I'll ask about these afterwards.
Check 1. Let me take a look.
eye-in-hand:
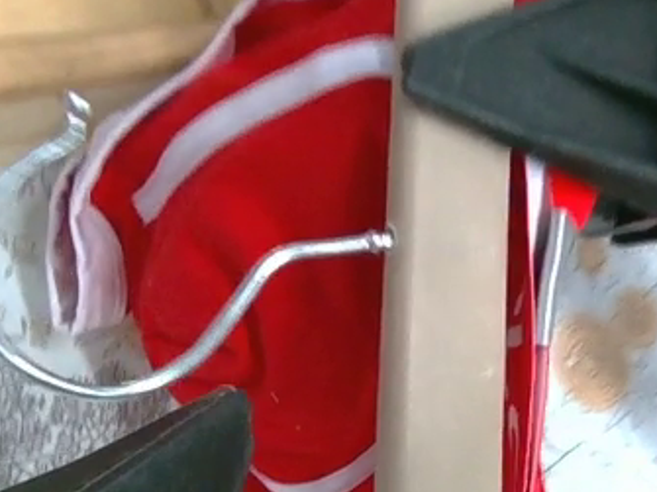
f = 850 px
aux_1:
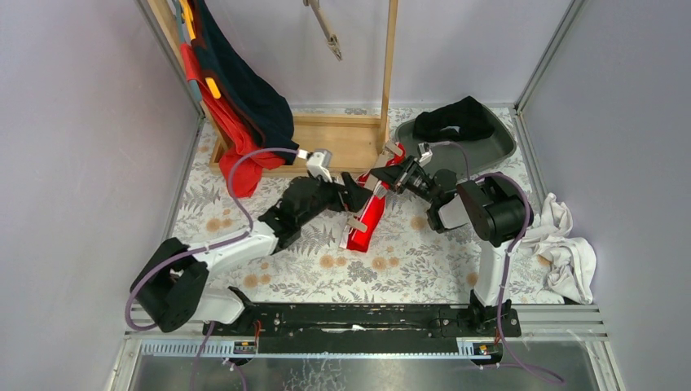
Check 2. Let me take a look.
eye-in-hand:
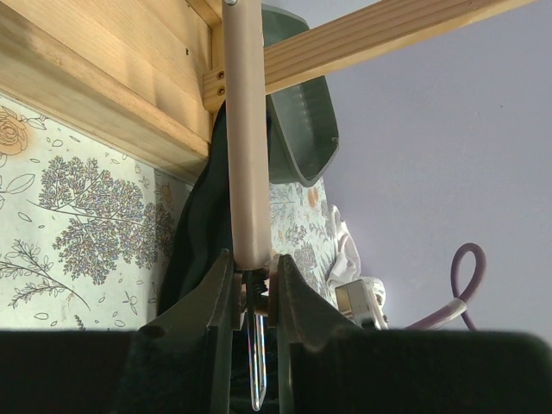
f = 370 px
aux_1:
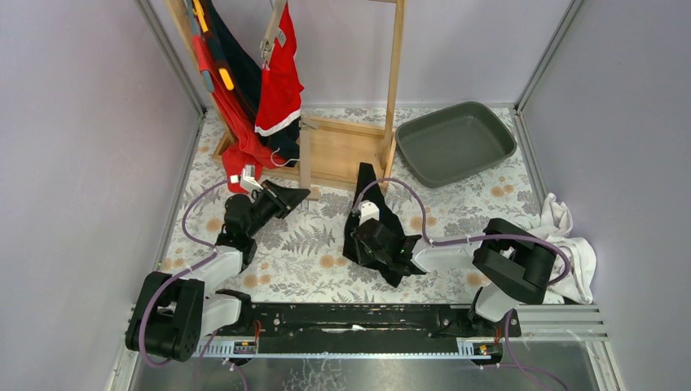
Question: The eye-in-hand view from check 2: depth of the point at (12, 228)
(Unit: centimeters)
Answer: About 20.4 cm.

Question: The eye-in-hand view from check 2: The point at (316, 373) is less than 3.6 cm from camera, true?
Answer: No

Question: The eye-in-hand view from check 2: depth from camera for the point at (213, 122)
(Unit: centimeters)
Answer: The depth is 42.6 cm.

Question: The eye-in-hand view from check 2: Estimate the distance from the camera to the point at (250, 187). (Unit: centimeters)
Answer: Depth: 12.9 cm.

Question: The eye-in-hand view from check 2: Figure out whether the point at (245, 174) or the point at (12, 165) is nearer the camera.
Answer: The point at (245, 174) is nearer.

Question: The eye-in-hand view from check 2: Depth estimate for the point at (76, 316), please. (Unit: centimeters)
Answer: The depth is 23.1 cm.

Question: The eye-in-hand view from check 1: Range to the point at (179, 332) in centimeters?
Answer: 23.4 cm or so.

